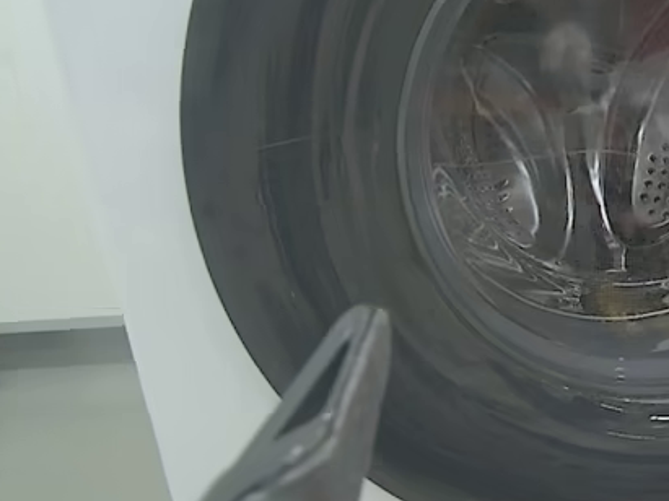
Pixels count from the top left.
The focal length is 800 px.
Pixel x=492, y=366 has a depth from the camera of 0.459 m.
The z-distance from the camera to pixel x=41, y=332 is 1.453 m.
For pixel x=508, y=272 versus pixel x=228, y=116, closer to the camera is pixel x=228, y=116.
The direct distance between pixel x=508, y=272 and pixel x=72, y=365 works out to 1.058 m.
